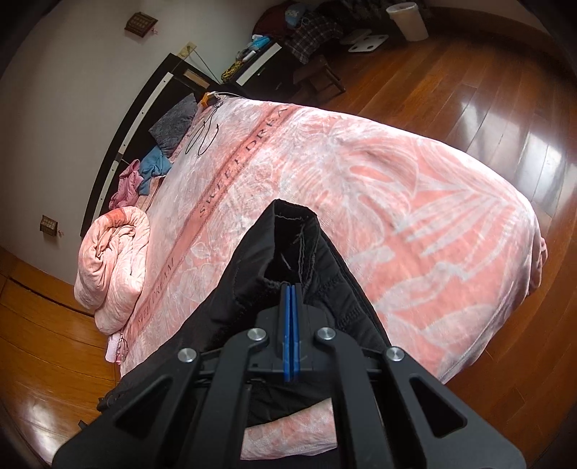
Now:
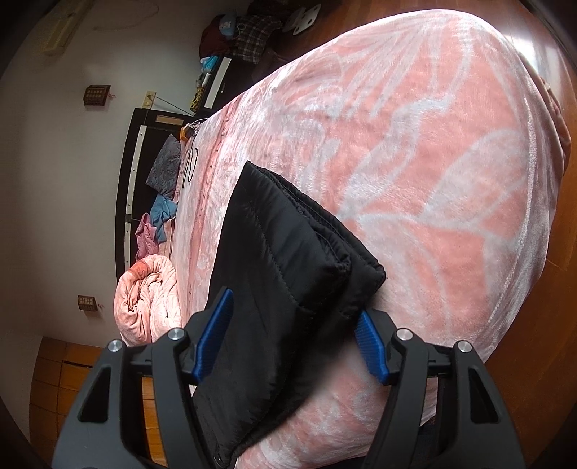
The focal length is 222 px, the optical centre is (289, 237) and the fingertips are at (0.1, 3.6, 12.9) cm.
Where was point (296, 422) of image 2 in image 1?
[287, 421]
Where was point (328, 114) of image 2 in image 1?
[392, 223]
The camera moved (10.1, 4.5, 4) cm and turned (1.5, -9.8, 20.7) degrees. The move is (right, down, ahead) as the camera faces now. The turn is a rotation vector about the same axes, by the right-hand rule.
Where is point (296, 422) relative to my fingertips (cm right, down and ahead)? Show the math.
In image 1: (287, 421)
Lens distortion: too large to triangulate
Depth ~ 13.9 cm
Right of the camera ~ 0.6 cm
Down from the camera ~ 15.7 cm
Offset = (right, down, depth) - fingertips = (0.6, 15.7, 13.9) - (0.1, 3.6, 12.9) = (0.5, 12.1, 1.0) cm
Is that point where the fingertips would close? no
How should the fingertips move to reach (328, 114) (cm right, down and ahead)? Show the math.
In image 1: (392, 223)
Lens distortion: large, but it has little effect on this depth
Without the rotation = (392, 223) rotated by (-1.5, 9.8, -20.7) degrees = (429, 182)
Parallax in x = 429 - 328 = 101 px
Pixels from centre = 429 - 289 = 140 px
Depth = (focal length * move right - pixels from centre * move ahead) / parallax = (222 * 10.1 - 140 * 4) / 101 = (2242.2 - 560) / 101 = 1682.2 / 101 = 16.7 cm
Right of the camera ~ 3.3 cm
Down from the camera ~ -10.5 cm
Offset = (right, down, depth) - fingertips = (3.3, -10.5, 16.7) - (0.1, 3.6, 12.9) = (3.2, -14.1, 3.8) cm
Is that point where the fingertips would close? no
